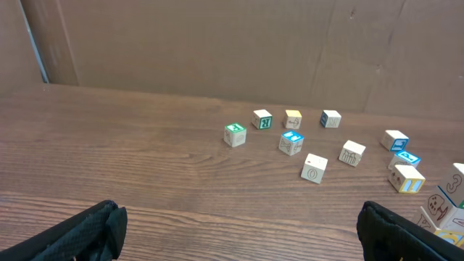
Looking down the gripper's axis, how far ahead of the tips is the tower at x=448, y=209? Use inches. Tell me briefly.
Answer:
That'd be 3.9 in.
What direction, left or right, puts the gripper in line with the tower at x=448, y=209? Tell me briefly.
Answer:
Right.
